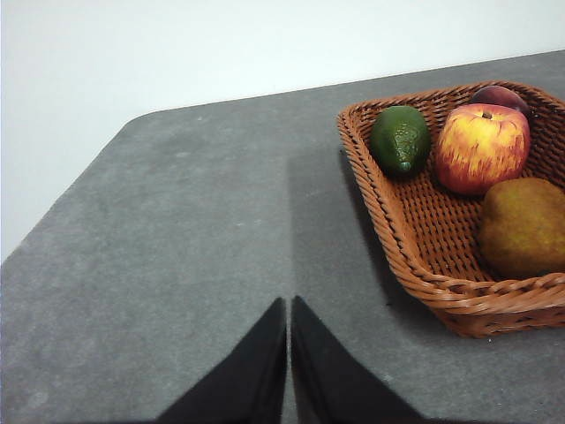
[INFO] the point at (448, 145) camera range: 31.8 cm.
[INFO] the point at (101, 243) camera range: 38.1 cm.
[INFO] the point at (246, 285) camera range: 30.4 cm.
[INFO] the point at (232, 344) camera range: 26.0 cm.
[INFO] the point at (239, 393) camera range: 7.4 cm.
